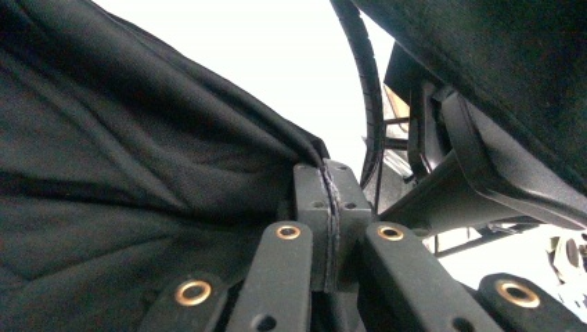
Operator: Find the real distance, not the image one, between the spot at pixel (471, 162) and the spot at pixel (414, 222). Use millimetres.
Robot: 154 millimetres
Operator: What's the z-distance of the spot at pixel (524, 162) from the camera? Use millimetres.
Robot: 207 millimetres
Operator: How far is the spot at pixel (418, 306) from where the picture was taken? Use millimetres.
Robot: 51 millimetres
